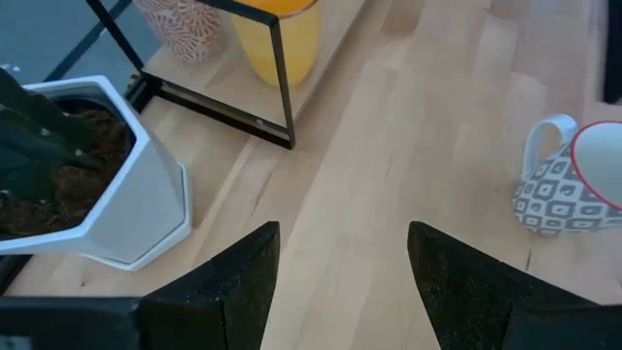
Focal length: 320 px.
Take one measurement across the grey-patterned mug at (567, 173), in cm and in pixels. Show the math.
Actual span: about 10.8 cm
Edges: (567, 116), (567, 232)
Span in pixels = 232 - 116 = 116 px
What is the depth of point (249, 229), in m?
0.34
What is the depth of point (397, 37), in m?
0.46
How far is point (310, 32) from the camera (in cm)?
29.5
